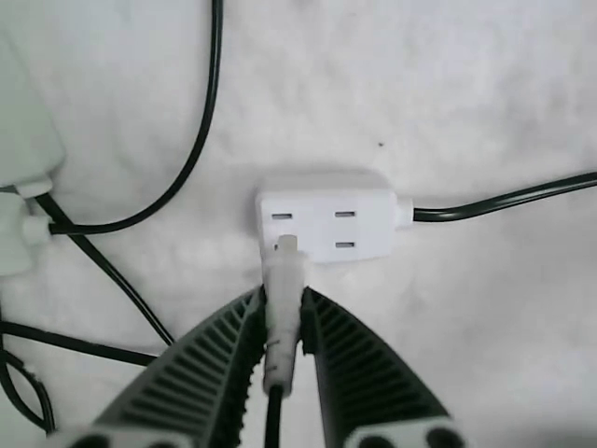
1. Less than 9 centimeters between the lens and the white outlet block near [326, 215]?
no
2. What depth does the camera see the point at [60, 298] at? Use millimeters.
approximately 185 millimeters
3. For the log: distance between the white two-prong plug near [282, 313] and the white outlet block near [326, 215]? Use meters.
approximately 0.045 meters
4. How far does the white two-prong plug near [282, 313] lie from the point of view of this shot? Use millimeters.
approximately 120 millimeters
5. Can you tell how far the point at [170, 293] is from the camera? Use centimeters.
approximately 18.2 centimeters
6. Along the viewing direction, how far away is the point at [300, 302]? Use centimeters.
approximately 12.4 centimeters
